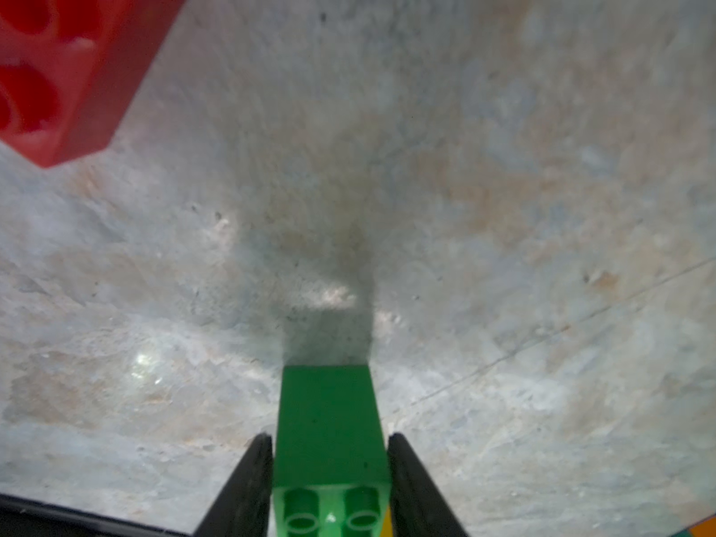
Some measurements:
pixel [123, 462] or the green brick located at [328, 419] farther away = pixel [123, 462]
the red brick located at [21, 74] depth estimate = 0.04 meters
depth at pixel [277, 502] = 0.07 meters
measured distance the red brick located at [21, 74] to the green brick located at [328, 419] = 0.10 meters
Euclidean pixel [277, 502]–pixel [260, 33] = 0.10 meters
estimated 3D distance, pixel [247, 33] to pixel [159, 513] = 0.20 meters
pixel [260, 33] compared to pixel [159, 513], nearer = pixel [260, 33]
